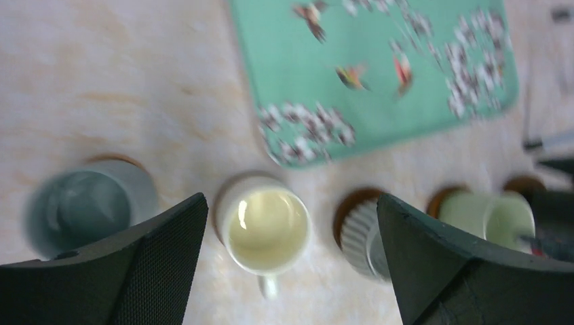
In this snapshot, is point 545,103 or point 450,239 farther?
point 545,103

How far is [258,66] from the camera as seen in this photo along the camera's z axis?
0.388 metres

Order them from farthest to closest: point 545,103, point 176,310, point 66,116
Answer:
point 545,103 → point 66,116 → point 176,310

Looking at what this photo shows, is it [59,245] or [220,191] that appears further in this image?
[220,191]

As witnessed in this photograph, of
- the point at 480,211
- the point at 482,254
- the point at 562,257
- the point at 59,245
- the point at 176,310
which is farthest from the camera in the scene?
the point at 480,211

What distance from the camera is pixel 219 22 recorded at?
379 mm

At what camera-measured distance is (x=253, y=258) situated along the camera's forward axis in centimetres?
31.0

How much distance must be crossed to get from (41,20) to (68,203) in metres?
0.209

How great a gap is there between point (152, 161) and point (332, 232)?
0.258 meters

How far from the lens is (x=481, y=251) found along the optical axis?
7.5 cm

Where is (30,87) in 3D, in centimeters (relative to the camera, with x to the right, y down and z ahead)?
(-28.5, -8.4, 32.8)

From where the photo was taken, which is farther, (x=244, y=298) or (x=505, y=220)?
(x=505, y=220)

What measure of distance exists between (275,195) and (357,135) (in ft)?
0.509

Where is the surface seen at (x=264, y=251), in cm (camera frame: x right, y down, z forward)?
(-2.4, 9.9, 32.7)

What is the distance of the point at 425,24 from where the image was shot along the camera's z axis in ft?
1.484

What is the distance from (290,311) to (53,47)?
43.6 centimetres

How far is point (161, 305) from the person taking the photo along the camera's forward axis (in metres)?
0.097

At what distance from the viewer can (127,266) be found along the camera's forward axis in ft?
0.252

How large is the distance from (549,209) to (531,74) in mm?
243

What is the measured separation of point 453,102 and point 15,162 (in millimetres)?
593

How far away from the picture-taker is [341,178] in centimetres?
42.2

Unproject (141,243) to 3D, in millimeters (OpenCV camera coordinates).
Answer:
(-42, 23, 85)

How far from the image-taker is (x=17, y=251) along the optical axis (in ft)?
1.065
